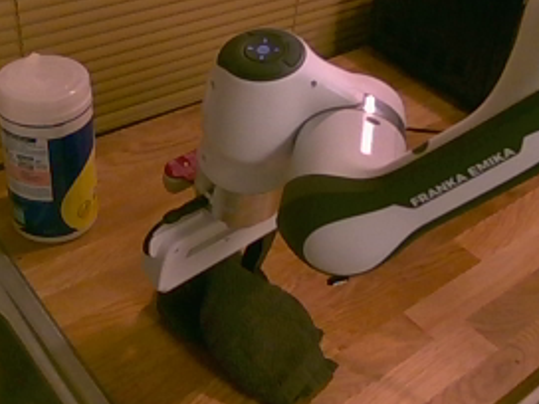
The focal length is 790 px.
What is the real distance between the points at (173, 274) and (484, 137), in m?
0.340
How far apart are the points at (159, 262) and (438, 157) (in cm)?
29.8
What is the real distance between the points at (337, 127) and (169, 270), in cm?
22.2
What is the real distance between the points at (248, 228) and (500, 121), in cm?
32.4
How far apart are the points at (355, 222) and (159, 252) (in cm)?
22.0
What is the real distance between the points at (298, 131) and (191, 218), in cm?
13.9
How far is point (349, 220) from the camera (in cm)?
58.2
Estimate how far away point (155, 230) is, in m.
0.704
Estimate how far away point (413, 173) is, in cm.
56.1
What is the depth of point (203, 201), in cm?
72.4
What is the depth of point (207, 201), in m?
0.723
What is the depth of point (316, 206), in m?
0.587
